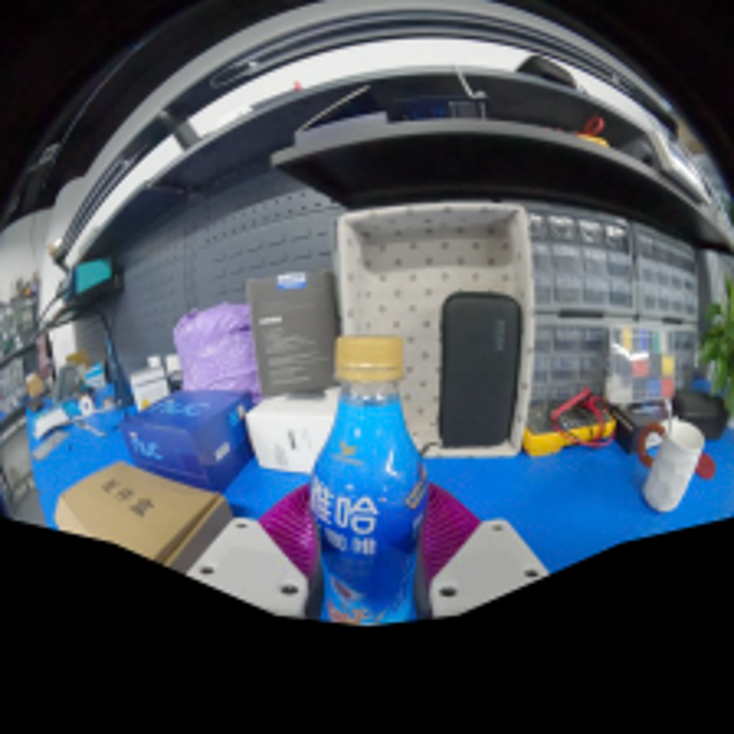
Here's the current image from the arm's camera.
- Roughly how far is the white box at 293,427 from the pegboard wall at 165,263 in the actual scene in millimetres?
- Best guess: 858 mm.
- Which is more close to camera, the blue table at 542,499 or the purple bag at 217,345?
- The blue table is nearer the lens.
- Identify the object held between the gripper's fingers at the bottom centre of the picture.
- a plastic drink bottle
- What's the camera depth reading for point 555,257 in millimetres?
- About 358 mm.
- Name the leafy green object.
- a plant
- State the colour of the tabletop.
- blue
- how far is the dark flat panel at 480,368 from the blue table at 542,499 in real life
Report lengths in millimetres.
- Estimated: 188 mm.
